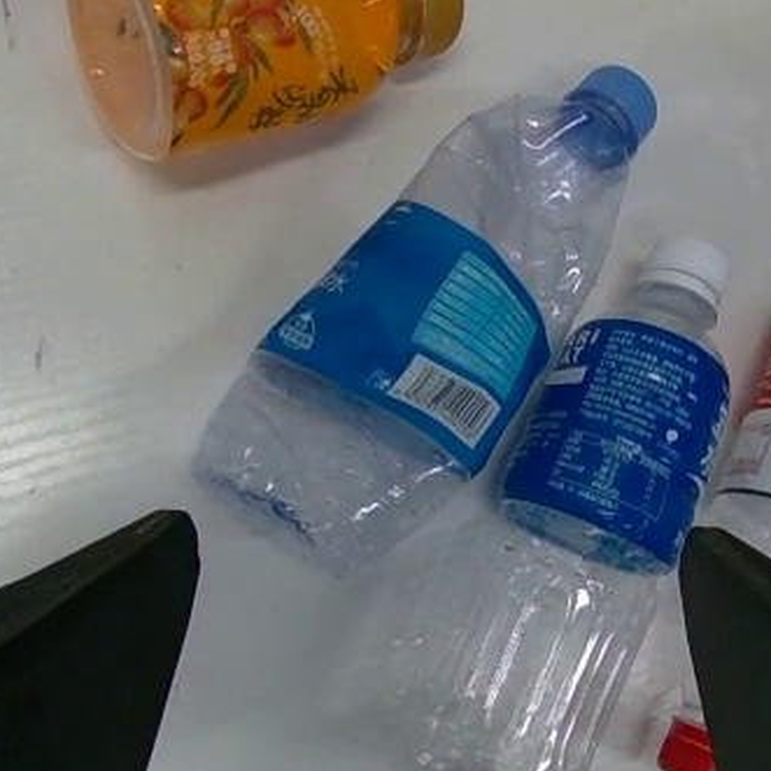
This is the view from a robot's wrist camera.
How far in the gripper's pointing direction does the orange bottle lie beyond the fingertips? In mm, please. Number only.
149

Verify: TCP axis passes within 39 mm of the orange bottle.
no

